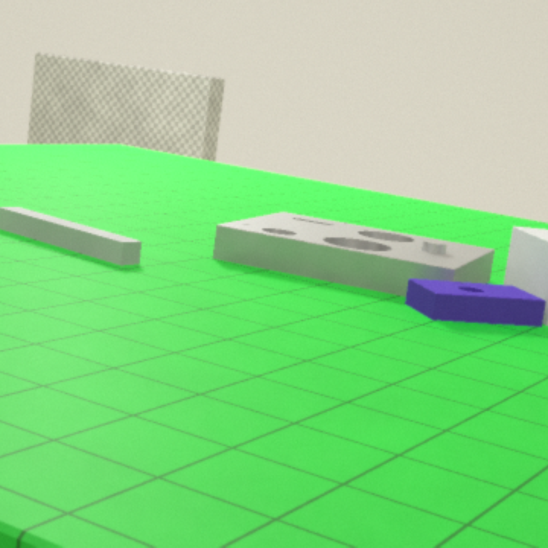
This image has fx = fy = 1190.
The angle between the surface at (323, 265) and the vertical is 0 degrees.
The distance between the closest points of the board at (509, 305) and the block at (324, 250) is 5 mm.
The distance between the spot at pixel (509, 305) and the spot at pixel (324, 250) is 130 mm.
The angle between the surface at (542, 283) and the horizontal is 90 degrees.
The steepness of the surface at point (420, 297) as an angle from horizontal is 90 degrees.
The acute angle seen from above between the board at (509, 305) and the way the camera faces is 72 degrees.
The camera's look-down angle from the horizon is 10 degrees.
